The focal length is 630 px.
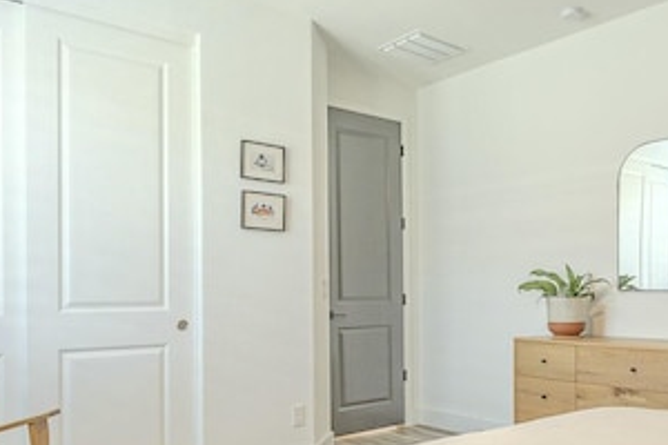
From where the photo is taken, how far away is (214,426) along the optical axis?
3.51m

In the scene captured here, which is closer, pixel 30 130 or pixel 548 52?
pixel 30 130

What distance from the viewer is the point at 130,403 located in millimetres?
3381

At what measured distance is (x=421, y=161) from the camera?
5066 millimetres

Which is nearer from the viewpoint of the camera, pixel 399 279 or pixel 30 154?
pixel 30 154

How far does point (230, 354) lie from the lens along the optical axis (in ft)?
11.8

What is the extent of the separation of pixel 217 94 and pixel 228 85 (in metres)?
0.09

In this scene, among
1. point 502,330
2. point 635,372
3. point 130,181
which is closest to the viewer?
point 635,372

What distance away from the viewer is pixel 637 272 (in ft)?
11.2

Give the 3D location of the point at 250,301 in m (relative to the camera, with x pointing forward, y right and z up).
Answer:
(3.70, -0.44, -0.46)

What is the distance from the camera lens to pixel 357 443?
437cm

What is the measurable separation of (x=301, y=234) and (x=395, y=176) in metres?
1.34

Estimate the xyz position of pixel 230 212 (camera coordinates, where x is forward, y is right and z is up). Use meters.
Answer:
(3.70, -0.53, 0.03)

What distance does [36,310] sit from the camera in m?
3.24

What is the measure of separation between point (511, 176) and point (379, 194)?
1045 mm

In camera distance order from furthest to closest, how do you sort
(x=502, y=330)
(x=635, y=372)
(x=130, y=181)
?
(x=502, y=330) > (x=130, y=181) > (x=635, y=372)

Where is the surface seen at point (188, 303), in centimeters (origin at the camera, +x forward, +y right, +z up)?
(360, -75, -46)

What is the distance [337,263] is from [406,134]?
48.2 inches

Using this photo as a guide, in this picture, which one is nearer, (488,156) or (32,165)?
(32,165)

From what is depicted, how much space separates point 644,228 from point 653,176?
0.98 ft

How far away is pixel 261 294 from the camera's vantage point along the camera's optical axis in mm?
3743

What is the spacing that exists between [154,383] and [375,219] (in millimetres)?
2048

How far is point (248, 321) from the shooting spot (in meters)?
3.69
